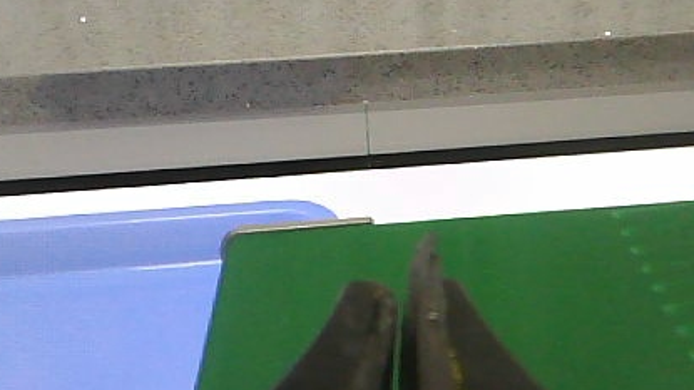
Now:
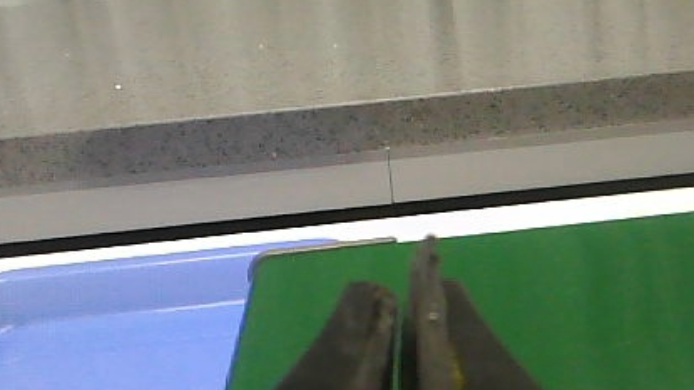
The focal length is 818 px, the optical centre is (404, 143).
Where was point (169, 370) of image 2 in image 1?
[139, 338]
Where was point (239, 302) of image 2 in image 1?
[211, 265]
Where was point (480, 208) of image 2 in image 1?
[459, 163]
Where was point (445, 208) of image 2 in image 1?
[423, 161]
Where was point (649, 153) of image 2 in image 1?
[631, 113]
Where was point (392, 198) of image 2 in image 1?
[367, 149]
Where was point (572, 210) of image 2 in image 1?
[550, 169]
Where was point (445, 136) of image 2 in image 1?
[425, 91]
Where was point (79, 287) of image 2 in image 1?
[46, 243]
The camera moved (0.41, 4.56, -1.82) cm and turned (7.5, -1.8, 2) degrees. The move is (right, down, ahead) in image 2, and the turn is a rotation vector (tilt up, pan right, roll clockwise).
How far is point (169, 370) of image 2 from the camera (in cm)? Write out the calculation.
Match in image 1: (139, 338)
Lens distortion: small
With the camera's turn undone = (139, 338) rotated by (-7.5, 1.8, -2) degrees = (166, 462)
Parallax in y = 462 - 370 = 92 px
Pixels from centre = 462 - 143 = 319 px
Depth = (focal length × move down - pixels from centre × move ahead) / parallax = (818 × 4.56 - 319 × (-1.82)) / 92 = (3730.08 - (-580.58)) / 92 = 4310.66 / 92 = 46.9 cm
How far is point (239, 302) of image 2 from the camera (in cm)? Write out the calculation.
Match in image 1: (211, 265)
Lens distortion: small
With the camera's turn undone = (211, 265) rotated by (-7.5, 1.8, -2) degrees = (239, 382)
Parallax in y = 382 - 302 = 80 px
Pixels from centre = 382 - 143 = 239 px
Depth = (focal length × move down - pixels from centre × move ahead) / parallax = (818 × 4.56 - 239 × (-1.82)) / 80 = (3730.08 - (-434.98)) / 80 = 4165.06 / 80 = 52.1 cm
